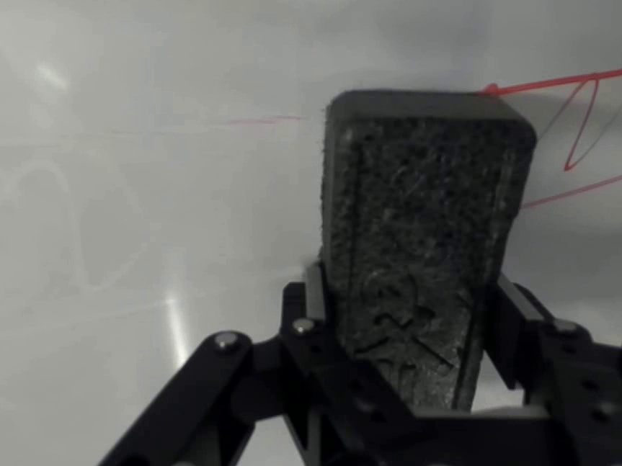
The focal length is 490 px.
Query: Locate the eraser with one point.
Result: column 419, row 214
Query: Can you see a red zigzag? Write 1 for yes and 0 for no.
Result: 1
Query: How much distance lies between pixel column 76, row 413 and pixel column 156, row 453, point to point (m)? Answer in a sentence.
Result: My estimate is 0.087 m.
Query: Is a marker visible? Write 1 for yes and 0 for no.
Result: 0
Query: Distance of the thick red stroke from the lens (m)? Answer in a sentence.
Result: It's about 0.185 m away.
